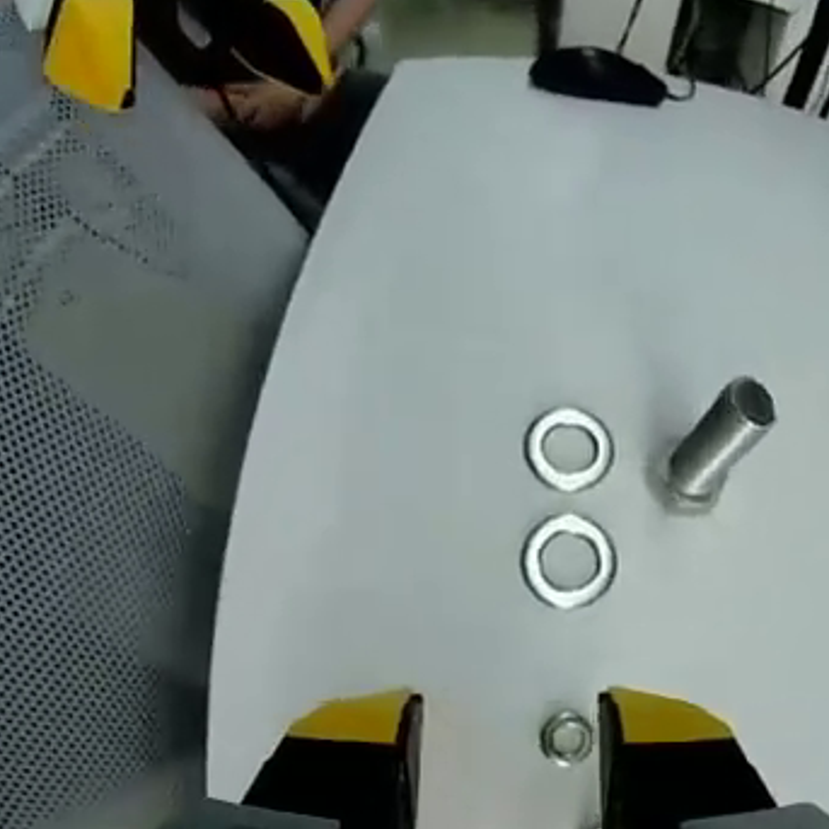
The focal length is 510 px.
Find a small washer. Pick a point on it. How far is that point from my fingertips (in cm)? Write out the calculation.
Where the fingertips would meet: at (526, 677), depth: about 12.8 cm
Small washer: at (566, 482), depth: about 20.0 cm
Forward = object depth - fingertip depth = 20.0 - 12.8 = 7.2 cm
Right of the fingertips: about 2.1 cm
Down from the fingertips: about -5.0 cm
Straight-line distance = sqrt(forward^2 + right^2 + down^2) = sqrt(7.2^2 + 2.1^2 + (-5.0)^2) = 9.0 cm
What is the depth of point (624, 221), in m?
0.263
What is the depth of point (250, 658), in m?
0.176
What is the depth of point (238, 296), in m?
0.232
